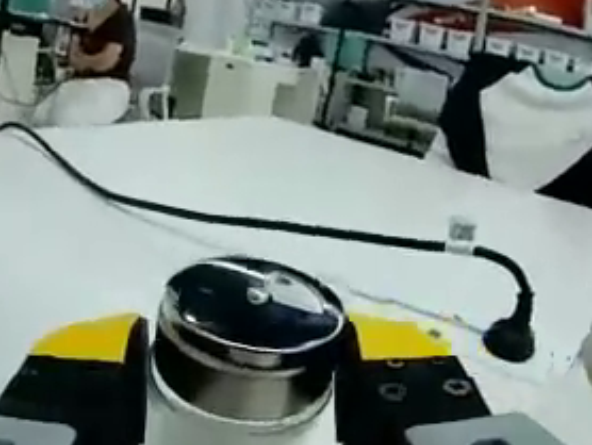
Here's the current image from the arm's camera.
Point [120, 13] appears at a camera distance of 1724 millimeters.
Comparing point [478, 265] and point [556, 382], the smaller distance from the camera belongs to point [556, 382].
The Euclidean distance from point [556, 382] to point [30, 369] measures 274 millimeters.
The distance from the camera to point [316, 188] minus the distance to point [30, 369] comes out to 455 millimeters.
Ranking point [373, 311] and point [130, 305] by depth, the farther comes out as point [373, 311].
Between point [130, 305] and point [373, 311], the distance is 151 millimeters.
